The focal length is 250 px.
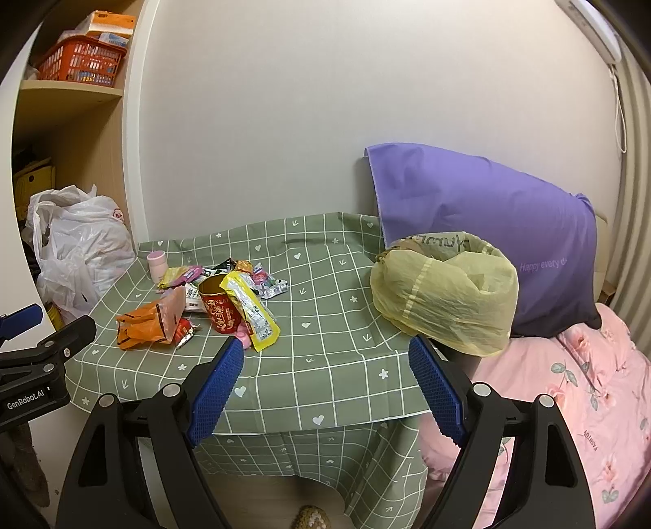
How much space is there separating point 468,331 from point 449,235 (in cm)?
19.5

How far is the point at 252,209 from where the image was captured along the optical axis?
0.57 metres

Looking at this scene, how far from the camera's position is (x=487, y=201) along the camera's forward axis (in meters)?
0.50

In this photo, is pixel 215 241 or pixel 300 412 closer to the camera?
pixel 300 412

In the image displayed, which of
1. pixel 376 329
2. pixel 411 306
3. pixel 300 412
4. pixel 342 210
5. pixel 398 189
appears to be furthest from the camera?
pixel 342 210

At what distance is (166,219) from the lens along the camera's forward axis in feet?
1.78

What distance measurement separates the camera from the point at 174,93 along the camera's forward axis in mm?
397

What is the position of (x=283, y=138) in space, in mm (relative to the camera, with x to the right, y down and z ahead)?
(-97, -302, 505)

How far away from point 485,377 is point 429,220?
0.38 meters

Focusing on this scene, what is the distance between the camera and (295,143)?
514 millimetres

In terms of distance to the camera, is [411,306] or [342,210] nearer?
[411,306]

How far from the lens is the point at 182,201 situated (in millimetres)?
531

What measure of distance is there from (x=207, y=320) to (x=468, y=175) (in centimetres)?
64.2

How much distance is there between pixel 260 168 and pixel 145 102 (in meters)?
0.37

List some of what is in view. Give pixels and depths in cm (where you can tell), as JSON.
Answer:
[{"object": "pink floral blanket", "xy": [570, 407]}, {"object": "cup", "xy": [219, 309], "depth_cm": 34.9}, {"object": "orange basket", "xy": [81, 61]}, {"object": "purple pillow", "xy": [488, 227], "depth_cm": 50.5}, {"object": "yellow trash bag", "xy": [445, 293], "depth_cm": 29.5}]

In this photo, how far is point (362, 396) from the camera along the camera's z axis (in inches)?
11.45

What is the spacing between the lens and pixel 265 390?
0.917ft

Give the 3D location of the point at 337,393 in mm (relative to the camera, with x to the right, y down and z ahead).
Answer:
(13, 152, 288)
